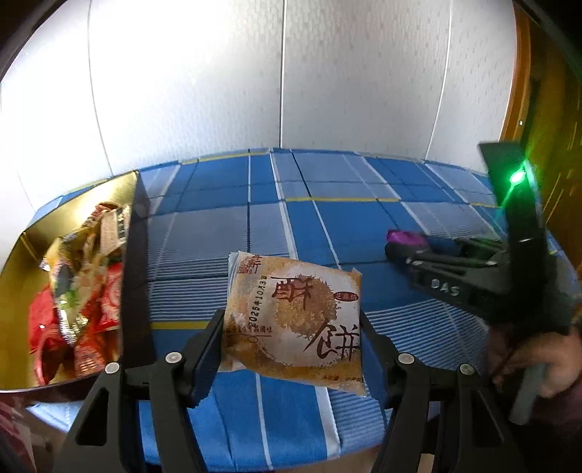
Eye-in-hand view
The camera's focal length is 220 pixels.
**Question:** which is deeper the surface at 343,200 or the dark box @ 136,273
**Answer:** The surface at 343,200

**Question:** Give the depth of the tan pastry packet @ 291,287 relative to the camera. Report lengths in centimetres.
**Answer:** 10.6 cm

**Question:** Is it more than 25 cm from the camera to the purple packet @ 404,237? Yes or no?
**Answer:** No

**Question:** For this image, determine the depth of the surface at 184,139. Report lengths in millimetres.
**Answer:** 370 mm

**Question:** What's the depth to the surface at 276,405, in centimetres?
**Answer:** 11.7 cm

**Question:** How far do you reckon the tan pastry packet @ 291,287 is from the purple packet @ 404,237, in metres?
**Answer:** 0.139 m

